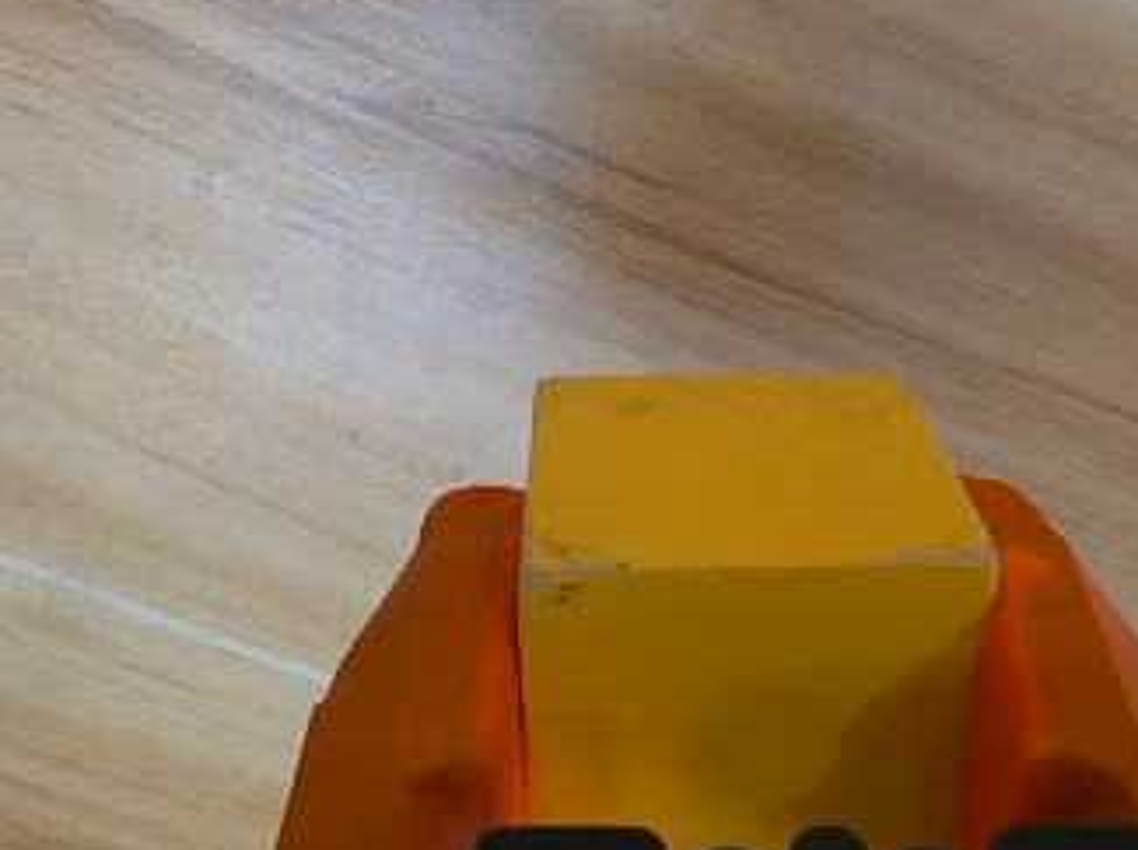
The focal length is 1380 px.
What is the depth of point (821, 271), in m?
0.217
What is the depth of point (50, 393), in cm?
22.1
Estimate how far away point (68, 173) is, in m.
0.207
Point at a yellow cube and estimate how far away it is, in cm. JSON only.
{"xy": [761, 571], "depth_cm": 11.6}
